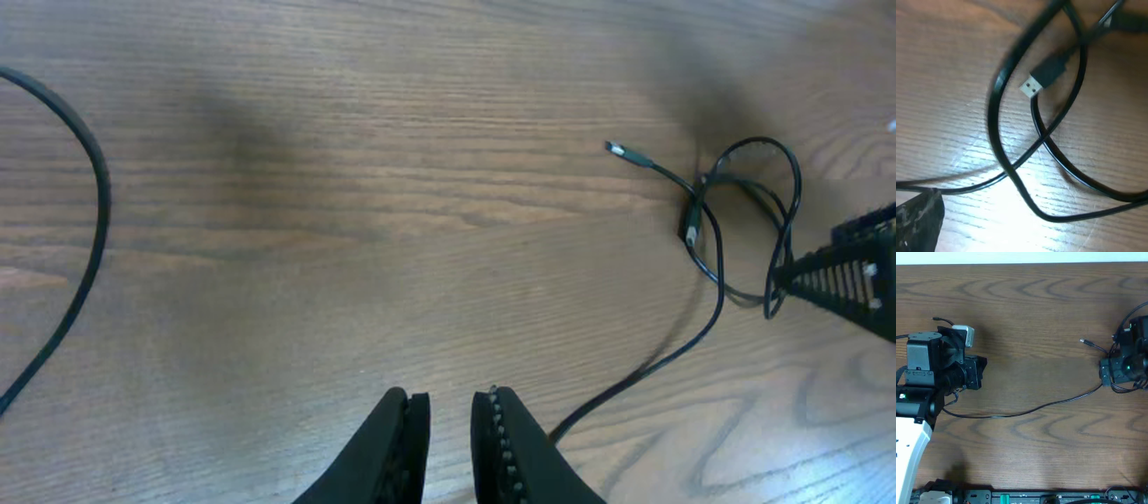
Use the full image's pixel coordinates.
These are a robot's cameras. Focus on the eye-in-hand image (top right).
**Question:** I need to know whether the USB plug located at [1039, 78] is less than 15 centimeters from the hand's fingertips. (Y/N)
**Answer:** Y

